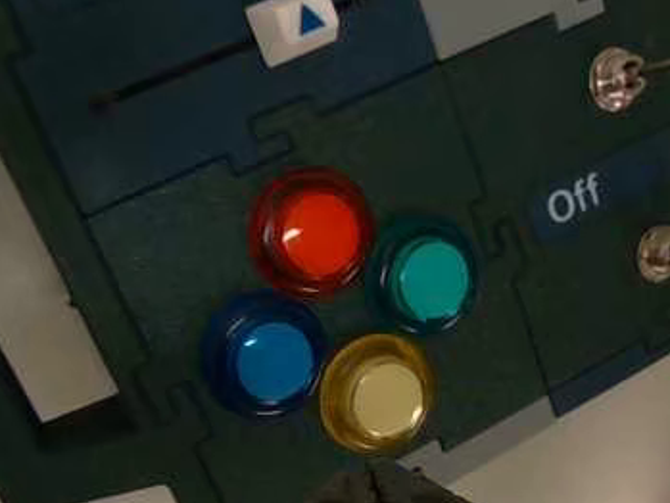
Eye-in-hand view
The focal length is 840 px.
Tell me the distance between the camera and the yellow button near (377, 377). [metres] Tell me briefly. Its depth is about 0.214 m.
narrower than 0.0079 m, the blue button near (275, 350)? no
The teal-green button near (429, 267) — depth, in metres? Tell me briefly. That's 0.213 m.
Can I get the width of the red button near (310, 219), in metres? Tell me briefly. 0.030 m or so.
